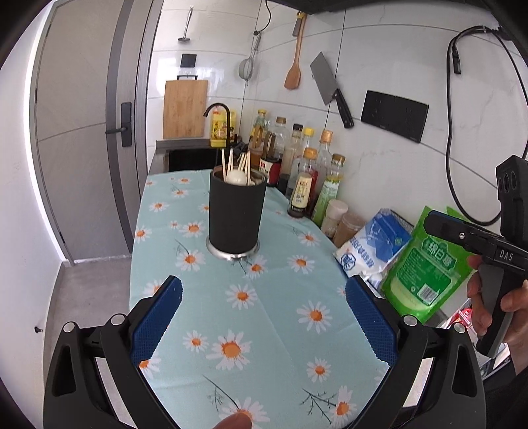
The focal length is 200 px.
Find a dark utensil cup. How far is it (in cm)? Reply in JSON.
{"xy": [235, 207], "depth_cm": 34.9}
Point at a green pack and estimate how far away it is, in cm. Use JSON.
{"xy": [431, 267], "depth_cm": 27.8}
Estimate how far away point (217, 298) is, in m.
0.323
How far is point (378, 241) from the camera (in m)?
0.384
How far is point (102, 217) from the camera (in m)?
1.123
